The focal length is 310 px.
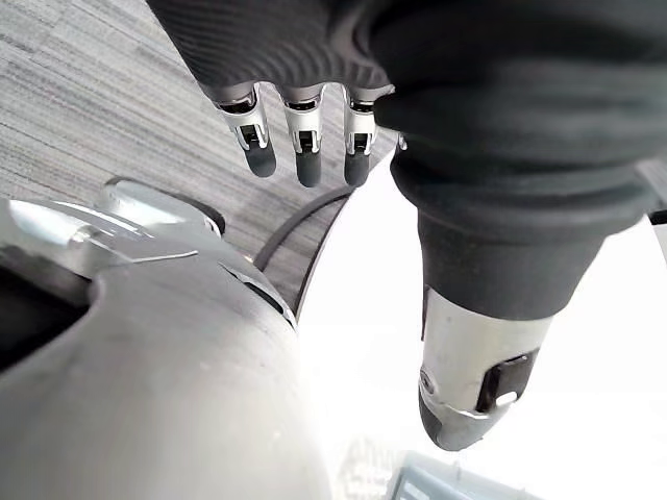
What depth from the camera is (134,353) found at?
0.073 meters

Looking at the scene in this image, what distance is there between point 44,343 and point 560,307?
0.120 metres

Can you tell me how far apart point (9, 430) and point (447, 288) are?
0.084 meters

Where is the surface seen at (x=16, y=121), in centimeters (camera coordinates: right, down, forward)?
(-51.8, -21.9, 49.3)

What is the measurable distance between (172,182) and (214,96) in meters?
0.537

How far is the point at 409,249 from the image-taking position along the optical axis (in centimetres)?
32.9

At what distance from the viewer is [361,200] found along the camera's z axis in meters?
0.305

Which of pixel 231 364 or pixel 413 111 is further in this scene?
pixel 231 364

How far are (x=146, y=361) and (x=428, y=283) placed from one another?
69 millimetres

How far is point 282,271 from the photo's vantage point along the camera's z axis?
0.643 meters

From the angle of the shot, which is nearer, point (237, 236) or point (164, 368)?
point (164, 368)

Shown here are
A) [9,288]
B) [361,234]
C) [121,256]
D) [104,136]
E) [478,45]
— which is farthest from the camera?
[104,136]

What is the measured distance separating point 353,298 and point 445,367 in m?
0.221

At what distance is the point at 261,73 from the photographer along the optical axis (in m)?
0.086

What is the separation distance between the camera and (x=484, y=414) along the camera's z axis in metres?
0.088

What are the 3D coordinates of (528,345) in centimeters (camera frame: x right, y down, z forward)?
(4.4, 2.0, 7.4)

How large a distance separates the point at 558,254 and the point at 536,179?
0.017m

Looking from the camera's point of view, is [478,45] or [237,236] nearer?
[478,45]

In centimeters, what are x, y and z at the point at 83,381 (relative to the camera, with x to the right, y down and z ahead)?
(-5.1, 2.4, 6.2)

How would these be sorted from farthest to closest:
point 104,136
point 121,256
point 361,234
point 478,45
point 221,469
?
point 104,136 → point 361,234 → point 121,256 → point 221,469 → point 478,45

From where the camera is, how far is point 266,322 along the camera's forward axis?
15.5 centimetres

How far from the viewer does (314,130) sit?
0.586 ft

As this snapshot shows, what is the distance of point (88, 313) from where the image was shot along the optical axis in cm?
8.1
